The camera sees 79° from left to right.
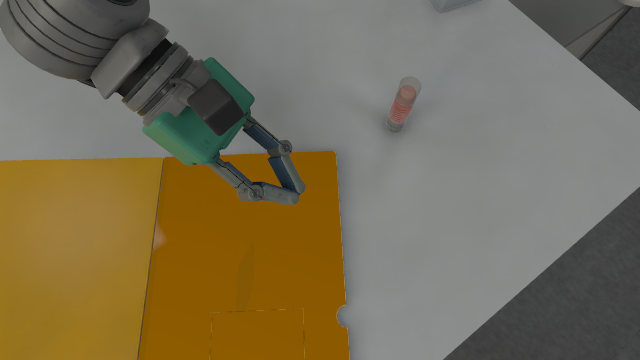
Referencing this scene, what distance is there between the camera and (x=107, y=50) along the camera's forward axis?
272mm

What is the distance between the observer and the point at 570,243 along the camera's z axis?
1.551 ft

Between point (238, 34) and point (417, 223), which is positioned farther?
point (238, 34)

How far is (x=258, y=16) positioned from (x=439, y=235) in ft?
1.384

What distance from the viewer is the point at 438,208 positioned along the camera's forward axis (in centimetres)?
48.4

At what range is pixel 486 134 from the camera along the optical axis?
0.530 m

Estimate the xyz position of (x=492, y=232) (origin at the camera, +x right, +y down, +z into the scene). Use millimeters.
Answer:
(212, 64, 475)

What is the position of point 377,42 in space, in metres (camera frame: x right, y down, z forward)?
(0.087, -0.209, 0.588)

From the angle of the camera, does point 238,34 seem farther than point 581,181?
Yes

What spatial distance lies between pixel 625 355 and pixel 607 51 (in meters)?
1.175

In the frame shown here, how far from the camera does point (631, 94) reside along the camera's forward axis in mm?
1506

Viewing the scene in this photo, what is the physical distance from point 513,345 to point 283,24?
1088mm

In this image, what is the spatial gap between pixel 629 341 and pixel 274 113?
1.285m

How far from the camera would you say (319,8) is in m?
0.611

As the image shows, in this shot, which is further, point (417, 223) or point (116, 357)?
point (417, 223)

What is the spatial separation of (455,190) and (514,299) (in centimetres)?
87.4

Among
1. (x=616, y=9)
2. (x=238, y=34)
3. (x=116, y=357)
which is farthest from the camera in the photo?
(x=616, y=9)

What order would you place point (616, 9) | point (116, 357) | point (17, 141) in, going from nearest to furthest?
1. point (116, 357)
2. point (17, 141)
3. point (616, 9)

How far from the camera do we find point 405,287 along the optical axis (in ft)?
1.457

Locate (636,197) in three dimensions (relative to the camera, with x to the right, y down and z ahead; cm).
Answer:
(108.9, 6.0, 133.0)

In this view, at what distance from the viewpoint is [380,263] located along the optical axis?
45.4 cm

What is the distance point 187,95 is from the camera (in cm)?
27.5

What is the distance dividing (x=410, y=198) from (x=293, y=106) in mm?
202
